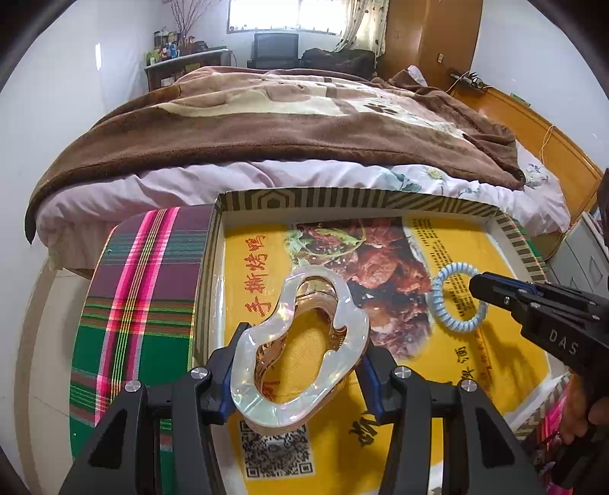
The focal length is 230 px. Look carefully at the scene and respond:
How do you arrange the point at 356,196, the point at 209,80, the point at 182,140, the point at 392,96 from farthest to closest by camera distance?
the point at 392,96
the point at 209,80
the point at 182,140
the point at 356,196

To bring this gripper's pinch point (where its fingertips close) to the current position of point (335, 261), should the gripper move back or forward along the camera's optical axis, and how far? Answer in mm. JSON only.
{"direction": "forward", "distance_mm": 48}

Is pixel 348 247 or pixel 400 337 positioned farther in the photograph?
pixel 348 247

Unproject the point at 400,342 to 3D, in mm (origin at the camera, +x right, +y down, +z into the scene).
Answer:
(66, 51, 141)

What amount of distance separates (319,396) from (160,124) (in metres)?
0.587

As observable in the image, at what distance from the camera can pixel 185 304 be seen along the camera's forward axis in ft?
0.492

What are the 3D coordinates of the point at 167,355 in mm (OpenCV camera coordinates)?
(-88, 58, 127)

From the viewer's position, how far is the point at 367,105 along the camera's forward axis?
2.341ft

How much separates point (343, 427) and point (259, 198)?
0.568 ft

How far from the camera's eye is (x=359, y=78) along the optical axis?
4.056 ft

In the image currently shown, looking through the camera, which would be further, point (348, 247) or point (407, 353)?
point (348, 247)

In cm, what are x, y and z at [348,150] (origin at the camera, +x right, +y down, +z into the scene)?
(8.5, -21.4, 39.1)

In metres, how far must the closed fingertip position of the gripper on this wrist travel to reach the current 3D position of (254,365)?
0.054

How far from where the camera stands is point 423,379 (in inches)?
2.71

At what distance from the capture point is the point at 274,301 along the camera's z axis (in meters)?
0.155

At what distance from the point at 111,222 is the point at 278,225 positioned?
317 millimetres

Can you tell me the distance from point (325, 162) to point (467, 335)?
0.329 metres

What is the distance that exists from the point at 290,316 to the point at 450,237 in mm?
203

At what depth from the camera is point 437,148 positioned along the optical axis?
54.5 cm

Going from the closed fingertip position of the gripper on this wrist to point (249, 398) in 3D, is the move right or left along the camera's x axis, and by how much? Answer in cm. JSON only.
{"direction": "left", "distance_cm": 1.8}

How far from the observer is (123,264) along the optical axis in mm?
164

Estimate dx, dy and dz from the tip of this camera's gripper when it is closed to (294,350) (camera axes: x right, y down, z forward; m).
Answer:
(-0.004, 0.016, 0.005)

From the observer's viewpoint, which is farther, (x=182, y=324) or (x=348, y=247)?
(x=348, y=247)

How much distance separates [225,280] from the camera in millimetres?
163

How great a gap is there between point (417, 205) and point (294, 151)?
0.808 ft

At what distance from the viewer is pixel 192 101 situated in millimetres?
441

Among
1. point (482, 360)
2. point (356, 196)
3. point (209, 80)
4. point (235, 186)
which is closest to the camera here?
point (482, 360)
